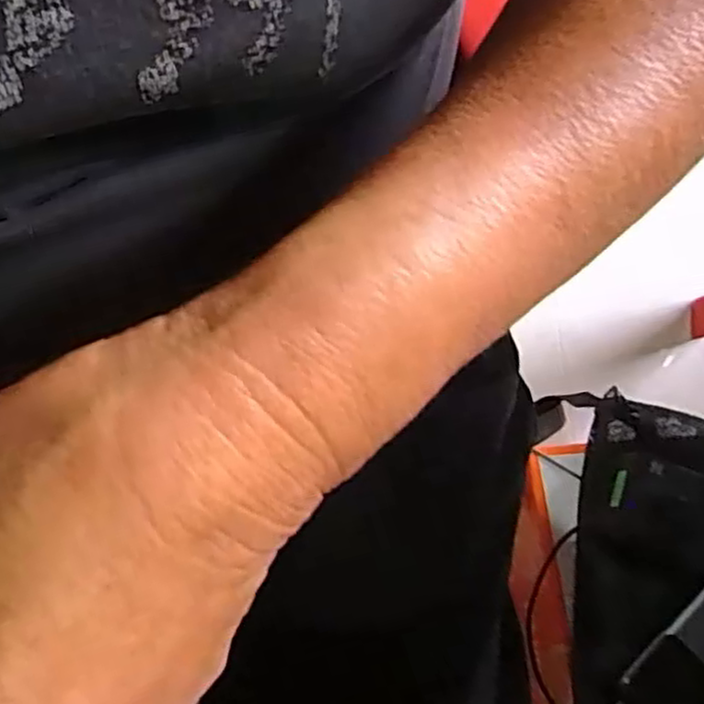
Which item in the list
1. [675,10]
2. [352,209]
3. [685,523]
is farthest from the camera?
[685,523]

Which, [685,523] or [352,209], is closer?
[352,209]

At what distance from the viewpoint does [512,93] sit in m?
0.163

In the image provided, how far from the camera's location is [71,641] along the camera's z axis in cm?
12.5

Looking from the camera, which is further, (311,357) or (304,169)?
(304,169)

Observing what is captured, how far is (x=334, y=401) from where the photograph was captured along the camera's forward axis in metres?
0.139

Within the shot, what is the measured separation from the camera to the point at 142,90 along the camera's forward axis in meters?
0.160

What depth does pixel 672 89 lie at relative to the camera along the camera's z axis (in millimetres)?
168

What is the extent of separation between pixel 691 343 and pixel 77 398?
0.807 m

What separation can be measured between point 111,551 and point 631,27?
0.501 feet

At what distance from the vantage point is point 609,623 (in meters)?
0.580

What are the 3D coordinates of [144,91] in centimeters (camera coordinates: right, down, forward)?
(-4.7, -5.9, 16.1)

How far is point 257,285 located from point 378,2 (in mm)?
84

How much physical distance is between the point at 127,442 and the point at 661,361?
820 mm

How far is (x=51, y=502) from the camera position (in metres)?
0.123

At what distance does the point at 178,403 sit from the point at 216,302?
0.071 ft

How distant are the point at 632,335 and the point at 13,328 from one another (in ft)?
2.683

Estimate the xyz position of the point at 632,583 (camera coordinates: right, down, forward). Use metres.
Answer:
(0.211, 0.178, 0.584)

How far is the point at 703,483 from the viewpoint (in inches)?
23.77

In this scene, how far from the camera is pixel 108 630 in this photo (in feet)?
0.423

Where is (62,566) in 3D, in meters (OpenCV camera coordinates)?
(-0.051, 0.038, 0.123)

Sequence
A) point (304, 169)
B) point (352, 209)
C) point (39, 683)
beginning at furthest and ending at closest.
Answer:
point (304, 169) > point (352, 209) > point (39, 683)

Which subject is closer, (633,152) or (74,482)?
(74,482)
